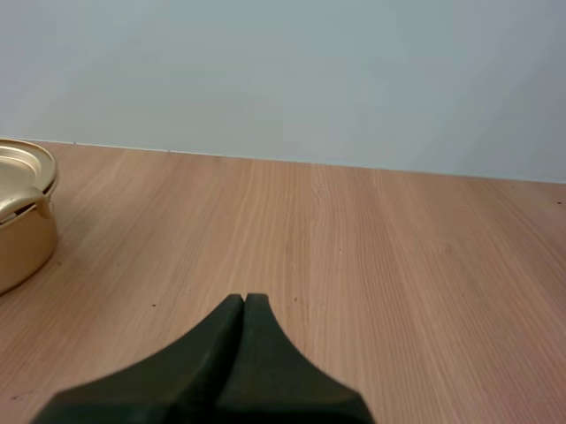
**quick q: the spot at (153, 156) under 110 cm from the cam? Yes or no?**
yes

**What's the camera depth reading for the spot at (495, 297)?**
29.9 cm

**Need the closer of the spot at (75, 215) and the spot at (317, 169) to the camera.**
the spot at (75, 215)

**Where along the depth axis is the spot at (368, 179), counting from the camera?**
45.6 cm

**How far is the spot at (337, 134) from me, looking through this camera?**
45.8 cm

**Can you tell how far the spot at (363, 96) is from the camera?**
42.6 cm

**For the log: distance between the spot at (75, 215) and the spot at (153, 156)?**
14.6 cm

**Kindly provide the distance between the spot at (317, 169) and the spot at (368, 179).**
7.1 cm

